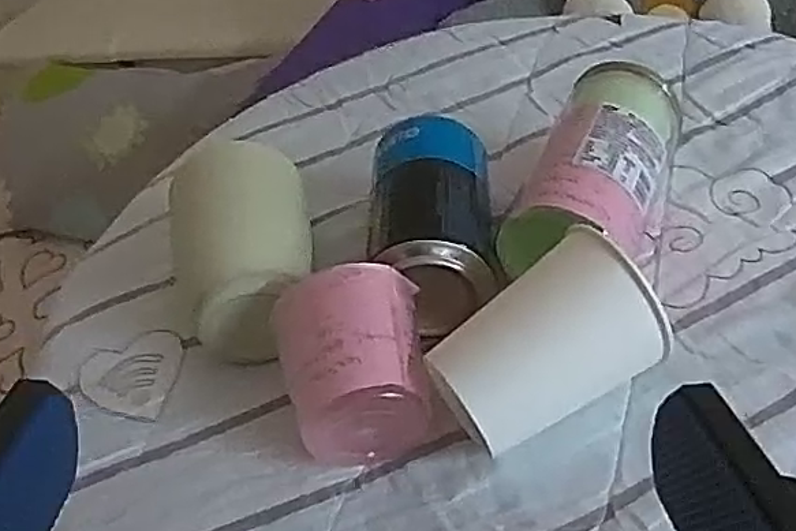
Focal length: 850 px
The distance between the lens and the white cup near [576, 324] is 32 centimetres.
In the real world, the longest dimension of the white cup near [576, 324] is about 9 centimetres.
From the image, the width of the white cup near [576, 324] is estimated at 6 centimetres.
